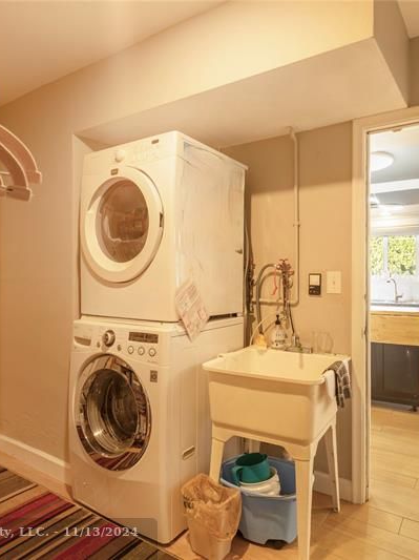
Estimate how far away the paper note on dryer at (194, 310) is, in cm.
187.0
